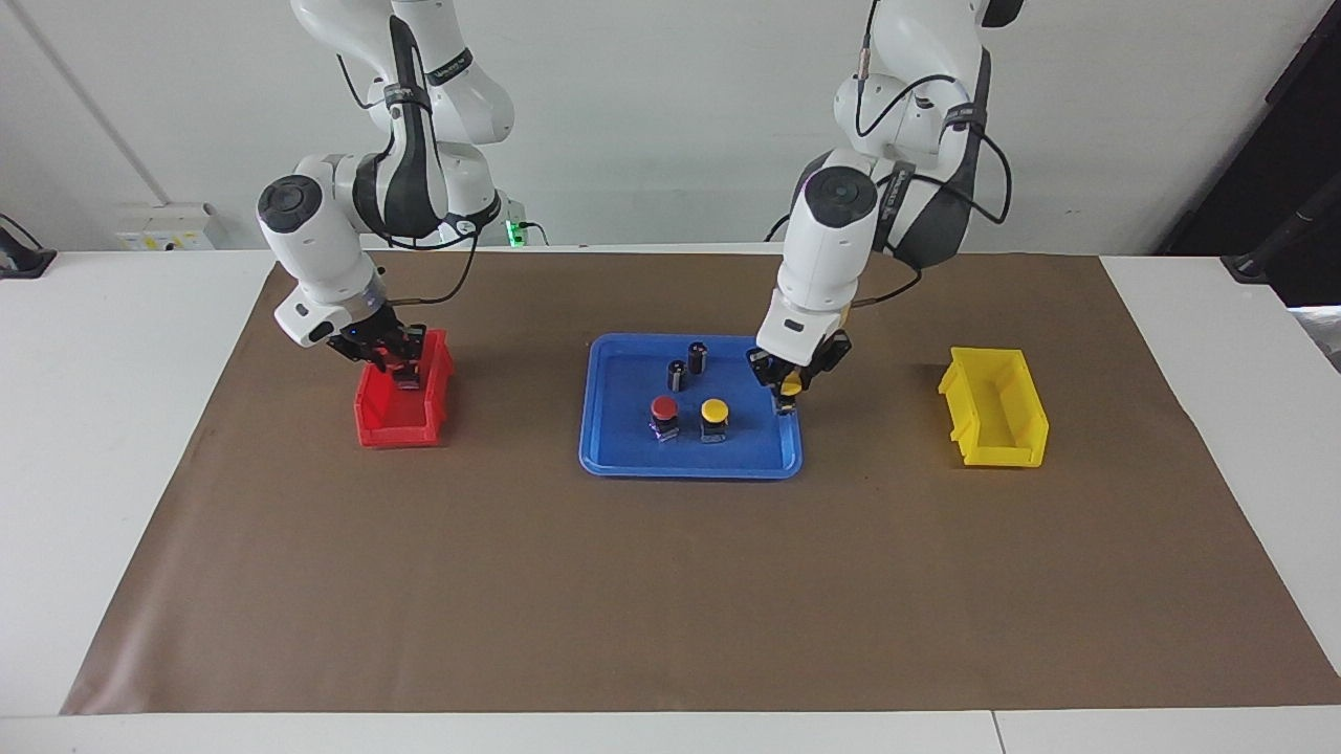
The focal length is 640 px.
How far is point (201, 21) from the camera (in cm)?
145.9
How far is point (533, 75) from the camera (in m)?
1.60
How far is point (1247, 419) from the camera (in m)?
1.05
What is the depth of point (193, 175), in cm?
176.9
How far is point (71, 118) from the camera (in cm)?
161.8
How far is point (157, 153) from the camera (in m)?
1.72
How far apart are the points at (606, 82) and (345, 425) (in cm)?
108.0
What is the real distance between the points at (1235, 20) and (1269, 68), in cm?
21.2
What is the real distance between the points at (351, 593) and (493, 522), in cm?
20.1
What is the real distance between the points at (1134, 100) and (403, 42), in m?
1.85
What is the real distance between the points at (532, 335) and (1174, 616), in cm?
103.1
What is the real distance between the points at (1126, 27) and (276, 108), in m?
2.10
